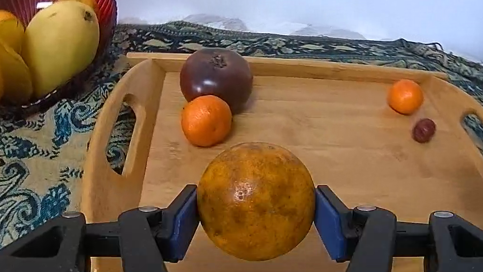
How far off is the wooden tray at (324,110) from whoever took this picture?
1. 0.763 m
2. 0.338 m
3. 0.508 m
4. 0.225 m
2

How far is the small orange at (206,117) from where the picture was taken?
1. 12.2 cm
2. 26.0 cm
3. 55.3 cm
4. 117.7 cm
2

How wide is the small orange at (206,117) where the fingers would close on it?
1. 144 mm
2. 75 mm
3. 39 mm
3

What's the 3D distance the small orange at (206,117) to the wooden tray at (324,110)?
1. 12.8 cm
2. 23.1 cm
1

